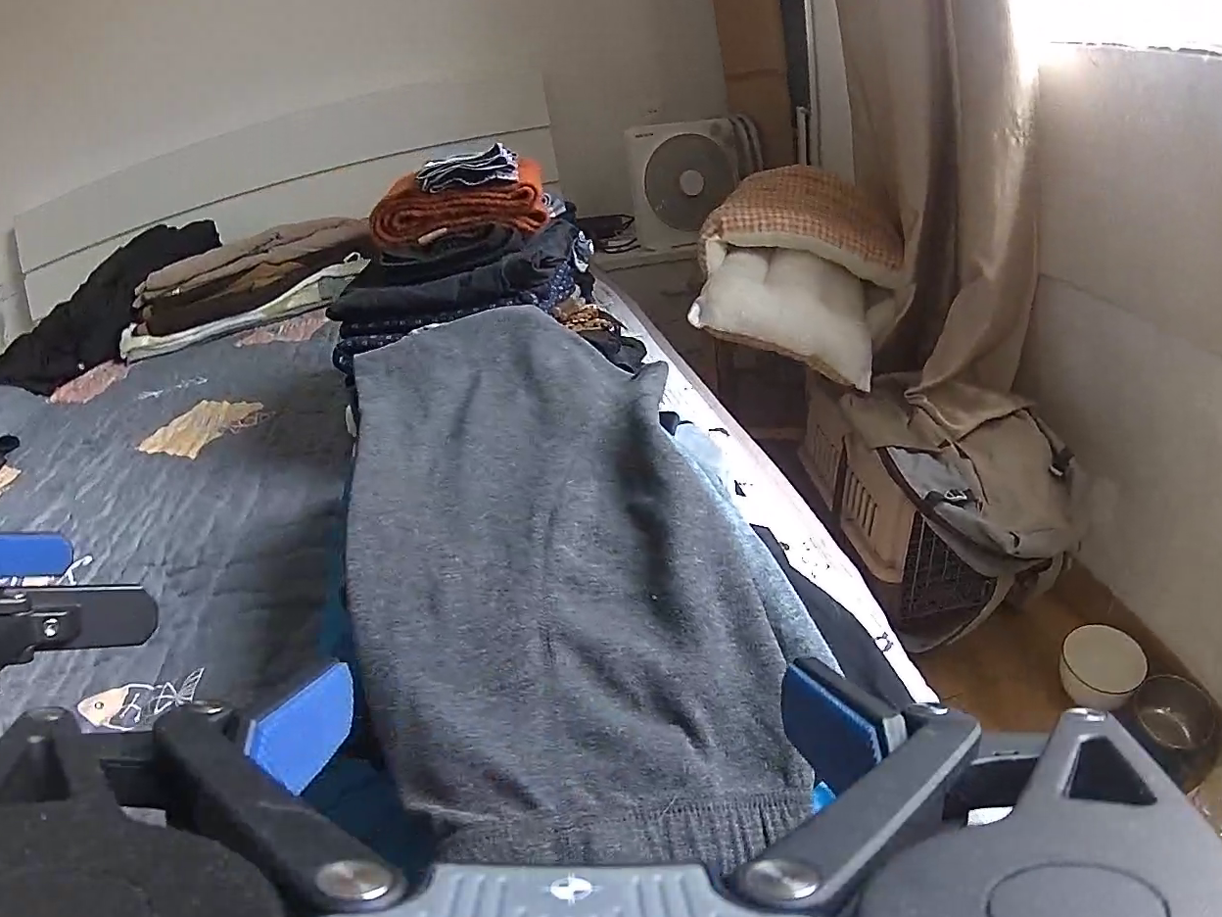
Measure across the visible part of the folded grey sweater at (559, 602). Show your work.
True size: about 20.1 cm
Edge pixels: (358, 658), (742, 553)
Apparent size = sqrt((742 - 358)^2 + (658 - 553)^2) = 398 px
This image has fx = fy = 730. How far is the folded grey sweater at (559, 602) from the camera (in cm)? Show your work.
Depth = focal length * true size / apparent size = 730 * 20.1 / 398 = 36.9 cm
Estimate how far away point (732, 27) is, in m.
1.619
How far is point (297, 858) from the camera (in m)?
0.060
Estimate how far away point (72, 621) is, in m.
0.175
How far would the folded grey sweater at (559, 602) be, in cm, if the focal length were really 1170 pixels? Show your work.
Depth = focal length * true size / apparent size = 1170 * 20.1 / 398 = 59.1 cm
